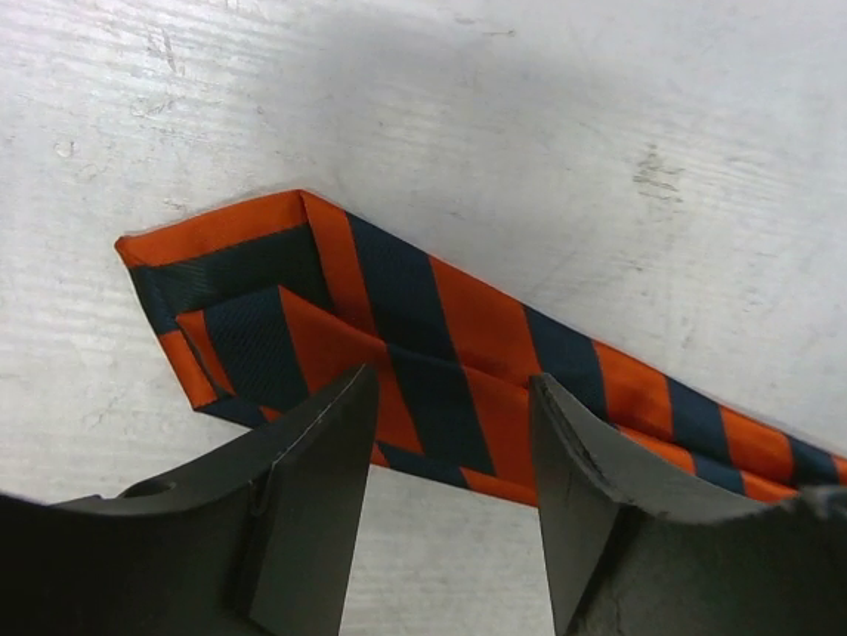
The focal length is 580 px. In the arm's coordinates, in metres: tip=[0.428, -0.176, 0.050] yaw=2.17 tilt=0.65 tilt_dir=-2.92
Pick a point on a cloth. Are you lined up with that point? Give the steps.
Cloth: pixel (274, 292)
Spot straight below the gripper: (433, 354)
Error right in the image ~ -0.043 m
Error up in the image ~ 0.022 m
Image right, in the arm's axes = (cos(yaw), sin(yaw)) = (cos(2.17), sin(2.17)) = (-0.564, 0.826)
Image up, in the arm's axes = (-sin(yaw), cos(yaw)) = (-0.826, -0.564)
Move = error right * image right + error up * image up = -0.043 * (-0.564, 0.826) + 0.022 * (-0.826, -0.564) = (0.006, -0.048) m
Goal = tip + move = (0.428, -0.176) + (0.006, -0.048) = (0.434, -0.224) m
Length of the move = sqrt(0.006**2 + (-0.048)**2) = 0.048 m
Lined up (within 0.02 m)? 0.048 >= 0.02, so no
